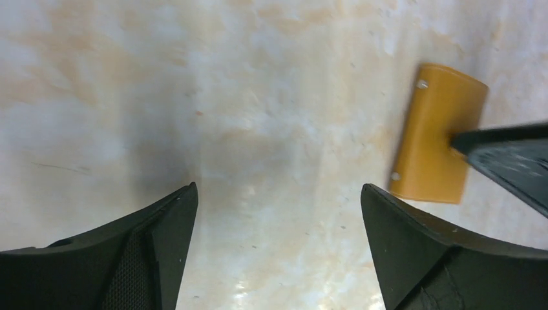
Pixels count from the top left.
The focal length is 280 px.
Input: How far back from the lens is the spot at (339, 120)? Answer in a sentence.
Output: From the lens, the spot at (339, 120) is about 19.1 centimeters away.
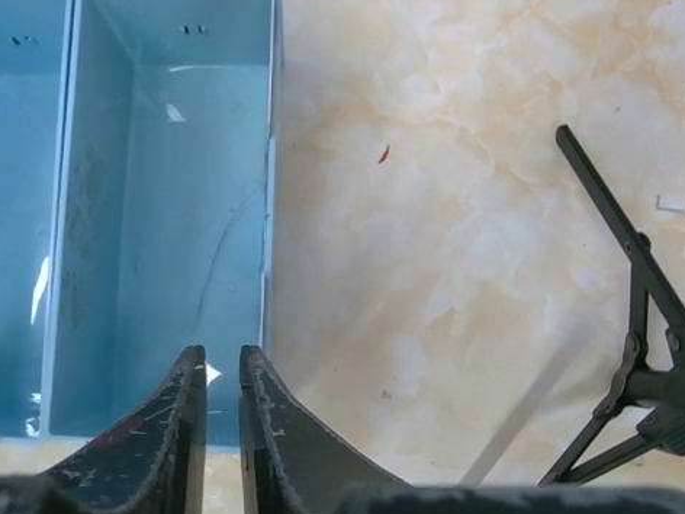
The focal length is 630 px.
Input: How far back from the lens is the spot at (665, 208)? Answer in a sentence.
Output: From the lens, the spot at (665, 208) is about 28.6 centimeters away.
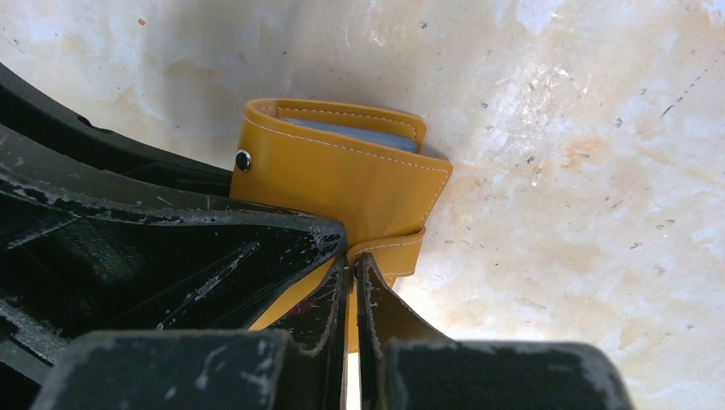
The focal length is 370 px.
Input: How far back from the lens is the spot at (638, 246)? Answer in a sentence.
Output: From the lens, the spot at (638, 246) is about 15.3 centimeters away.
